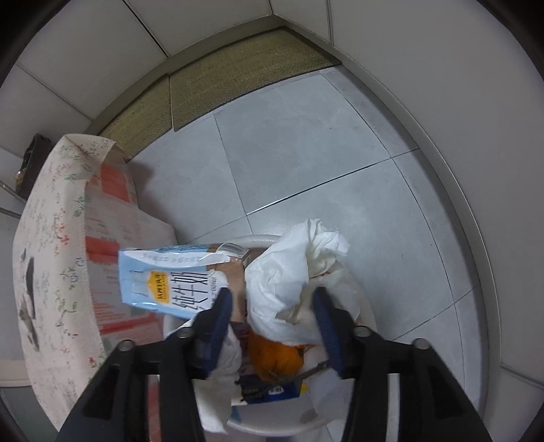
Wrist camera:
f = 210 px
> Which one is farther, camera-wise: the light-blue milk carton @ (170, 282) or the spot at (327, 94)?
The spot at (327, 94).
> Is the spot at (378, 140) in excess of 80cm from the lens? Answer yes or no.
No.
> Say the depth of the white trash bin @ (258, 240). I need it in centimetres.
16.2cm.
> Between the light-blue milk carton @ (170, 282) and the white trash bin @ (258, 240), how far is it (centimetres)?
7.6cm.
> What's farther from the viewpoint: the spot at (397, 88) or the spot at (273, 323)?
The spot at (397, 88).
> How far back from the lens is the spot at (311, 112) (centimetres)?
38.0cm.
